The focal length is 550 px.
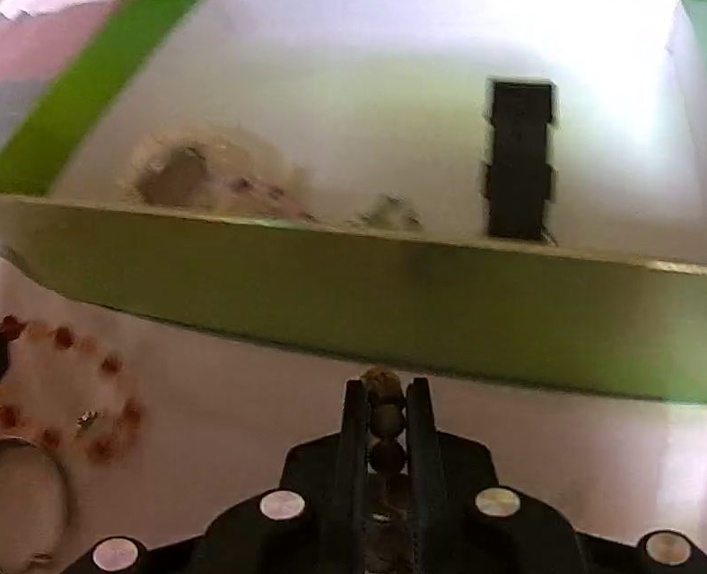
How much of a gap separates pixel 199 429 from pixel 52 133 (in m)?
0.14

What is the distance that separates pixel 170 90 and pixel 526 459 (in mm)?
256

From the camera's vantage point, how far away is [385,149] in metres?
0.24

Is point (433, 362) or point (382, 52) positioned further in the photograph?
point (382, 52)

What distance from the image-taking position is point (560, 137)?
22.6cm

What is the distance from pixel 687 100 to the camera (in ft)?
0.70

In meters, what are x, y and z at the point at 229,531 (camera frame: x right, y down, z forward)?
(-0.019, 0.036, 0.075)

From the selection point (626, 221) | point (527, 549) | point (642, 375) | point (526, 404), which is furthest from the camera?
point (626, 221)

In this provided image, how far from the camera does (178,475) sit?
0.575 feet

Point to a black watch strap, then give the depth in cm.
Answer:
[520, 161], 15.0 cm

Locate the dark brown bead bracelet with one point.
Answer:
(386,430)

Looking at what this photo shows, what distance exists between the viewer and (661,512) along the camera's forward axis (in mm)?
137

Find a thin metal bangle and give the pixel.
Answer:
(21, 502)

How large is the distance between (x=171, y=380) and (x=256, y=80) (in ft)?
0.58

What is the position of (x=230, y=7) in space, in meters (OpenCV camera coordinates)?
(-0.078, -0.169, 0.302)

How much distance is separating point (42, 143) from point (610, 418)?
0.798 feet

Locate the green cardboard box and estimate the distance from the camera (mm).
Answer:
(398, 291), 141 mm

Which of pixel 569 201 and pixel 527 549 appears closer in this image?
pixel 527 549

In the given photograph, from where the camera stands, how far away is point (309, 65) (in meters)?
0.29

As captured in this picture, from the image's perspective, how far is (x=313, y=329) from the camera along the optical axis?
0.573 feet

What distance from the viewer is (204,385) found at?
0.19m
